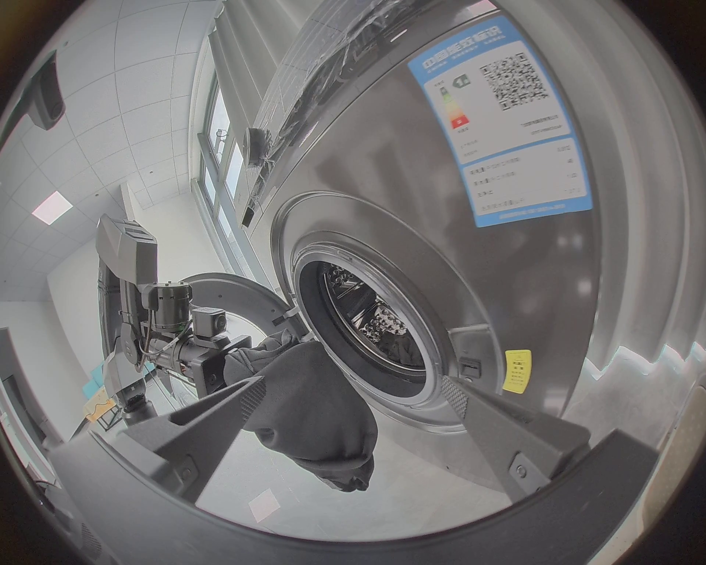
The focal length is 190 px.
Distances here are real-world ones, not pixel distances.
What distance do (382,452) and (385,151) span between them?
28.39 inches

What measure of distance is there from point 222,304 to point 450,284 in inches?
17.80

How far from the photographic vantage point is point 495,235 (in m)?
0.09

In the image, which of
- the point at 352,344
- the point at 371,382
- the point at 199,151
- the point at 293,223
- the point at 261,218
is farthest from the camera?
the point at 199,151

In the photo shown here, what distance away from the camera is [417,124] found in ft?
0.29

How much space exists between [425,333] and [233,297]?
15.91 inches

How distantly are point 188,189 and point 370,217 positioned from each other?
4531 millimetres

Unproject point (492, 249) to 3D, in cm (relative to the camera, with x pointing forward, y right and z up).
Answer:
(9.9, 8.4, 2.0)

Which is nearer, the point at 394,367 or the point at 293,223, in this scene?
the point at 293,223

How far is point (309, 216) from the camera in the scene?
22.4 cm

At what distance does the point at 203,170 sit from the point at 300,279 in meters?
3.81

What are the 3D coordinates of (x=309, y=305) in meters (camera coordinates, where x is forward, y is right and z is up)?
(0.409, -0.095, -0.050)

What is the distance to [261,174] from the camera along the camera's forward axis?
23.3 cm

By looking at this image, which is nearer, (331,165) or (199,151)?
(331,165)

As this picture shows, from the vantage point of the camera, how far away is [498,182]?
79 mm

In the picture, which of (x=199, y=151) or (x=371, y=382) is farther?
(x=199, y=151)

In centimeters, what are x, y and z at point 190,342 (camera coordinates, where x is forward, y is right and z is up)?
(19.1, -20.7, -7.6)

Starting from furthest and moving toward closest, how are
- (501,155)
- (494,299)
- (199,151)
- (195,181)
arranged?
(195,181)
(199,151)
(494,299)
(501,155)

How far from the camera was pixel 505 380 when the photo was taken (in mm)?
128

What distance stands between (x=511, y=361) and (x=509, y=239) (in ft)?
0.32

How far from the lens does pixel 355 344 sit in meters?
0.46

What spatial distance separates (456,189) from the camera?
0.10 m

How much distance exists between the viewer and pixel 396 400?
1.051 feet
